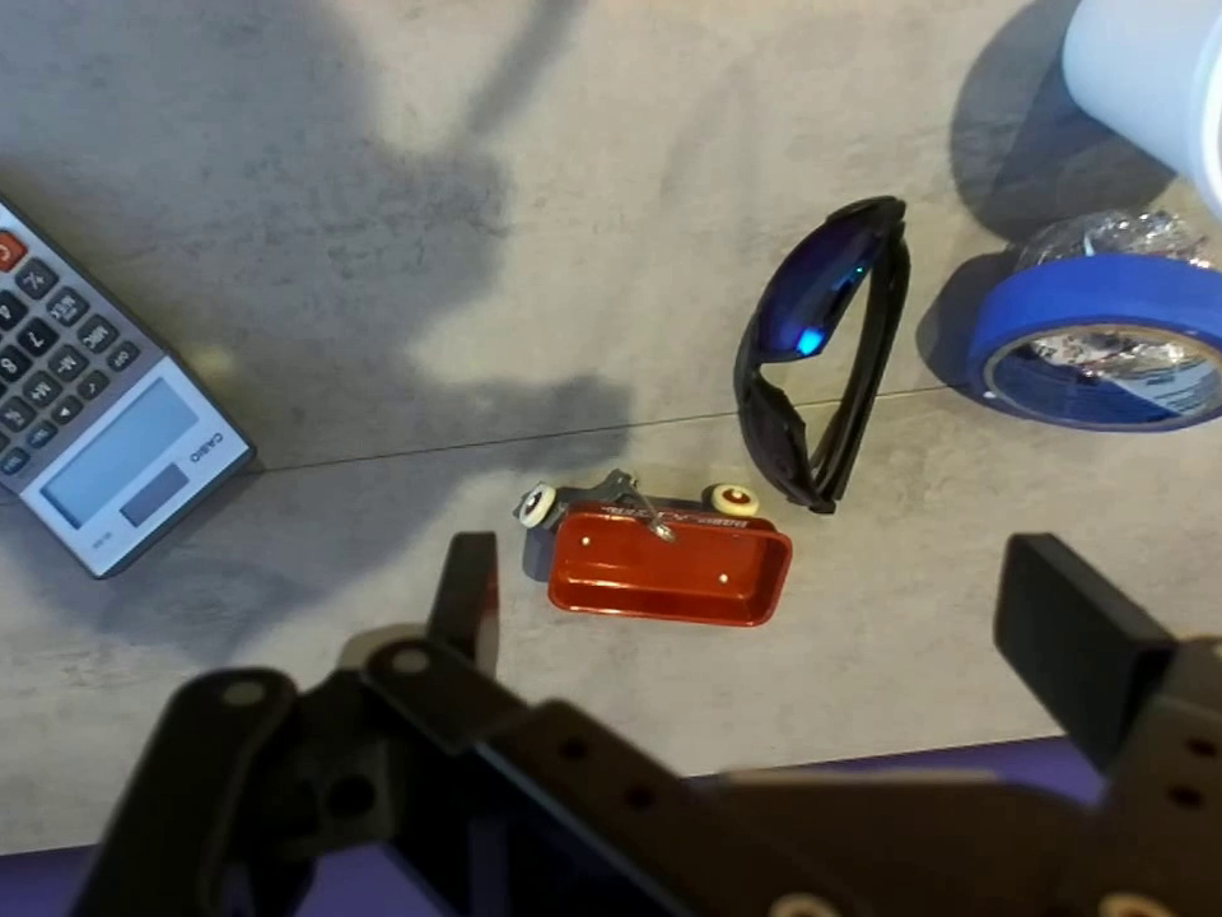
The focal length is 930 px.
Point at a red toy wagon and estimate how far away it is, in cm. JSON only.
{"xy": [654, 558], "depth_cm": 41.1}
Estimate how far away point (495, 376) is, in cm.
39.3
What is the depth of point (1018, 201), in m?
0.361
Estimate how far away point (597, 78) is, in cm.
33.5
